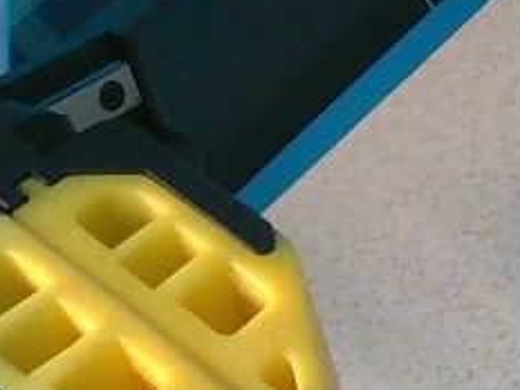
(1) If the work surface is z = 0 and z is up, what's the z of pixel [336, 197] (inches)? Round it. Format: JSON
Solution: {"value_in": 0}
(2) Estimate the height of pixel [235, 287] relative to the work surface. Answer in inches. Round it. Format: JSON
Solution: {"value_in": 11}
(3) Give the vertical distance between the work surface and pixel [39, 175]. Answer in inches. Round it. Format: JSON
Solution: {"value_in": 12}
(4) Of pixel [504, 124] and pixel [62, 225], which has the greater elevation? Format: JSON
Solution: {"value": "pixel [62, 225]"}
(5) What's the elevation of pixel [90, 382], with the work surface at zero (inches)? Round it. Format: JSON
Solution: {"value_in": 11}
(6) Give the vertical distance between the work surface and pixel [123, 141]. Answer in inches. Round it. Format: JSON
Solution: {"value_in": 12}
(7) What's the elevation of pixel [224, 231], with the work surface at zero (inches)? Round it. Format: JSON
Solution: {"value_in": 11}
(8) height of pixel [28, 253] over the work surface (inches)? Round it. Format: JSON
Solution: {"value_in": 12}
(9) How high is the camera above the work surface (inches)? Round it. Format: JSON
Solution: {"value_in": 14}
